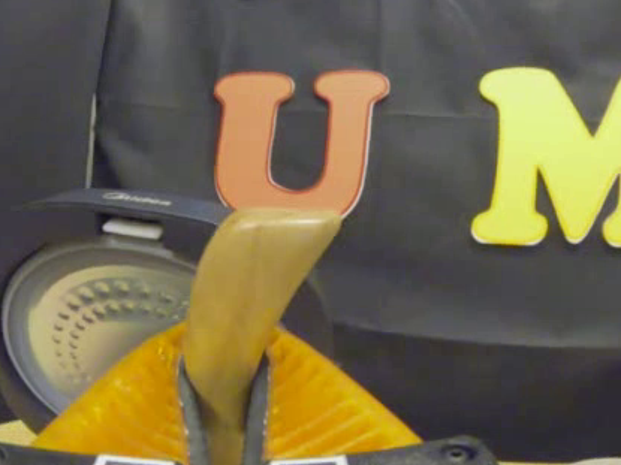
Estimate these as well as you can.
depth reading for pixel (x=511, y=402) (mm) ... 655
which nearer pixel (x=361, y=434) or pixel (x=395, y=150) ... pixel (x=361, y=434)
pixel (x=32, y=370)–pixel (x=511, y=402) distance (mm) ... 657
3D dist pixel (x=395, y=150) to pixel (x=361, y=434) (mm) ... 666
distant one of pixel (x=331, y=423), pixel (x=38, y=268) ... pixel (x=38, y=268)
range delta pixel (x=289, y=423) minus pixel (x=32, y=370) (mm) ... -150
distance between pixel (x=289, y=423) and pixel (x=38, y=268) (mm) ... 179
